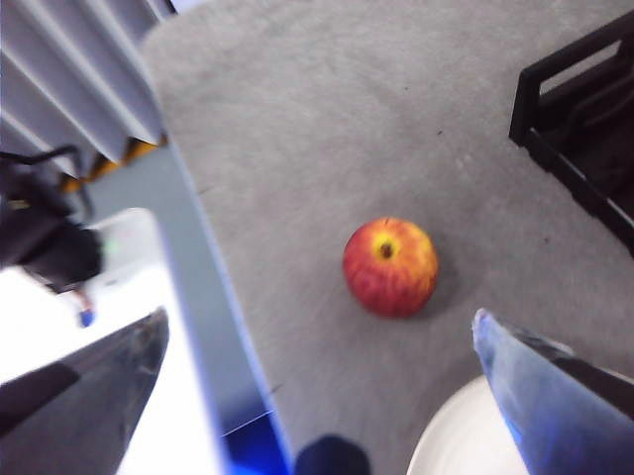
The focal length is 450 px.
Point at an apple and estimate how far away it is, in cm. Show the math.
Position in the image: (391, 265)
Edges: (391, 218), (391, 317)
Size in pixels = 317 − 218 = 99 px
Actual size ≈ 7.3 cm
Depth = focal length × actual size / size in pixels = 450 × 7.3 / 99 = 33.2 cm
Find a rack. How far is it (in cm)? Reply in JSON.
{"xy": [584, 148], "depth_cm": 37.7}
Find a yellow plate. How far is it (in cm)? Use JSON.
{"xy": [456, 439], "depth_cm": 30.3}
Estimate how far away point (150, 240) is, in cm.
44.8
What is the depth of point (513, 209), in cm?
38.2
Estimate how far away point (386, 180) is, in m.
0.425
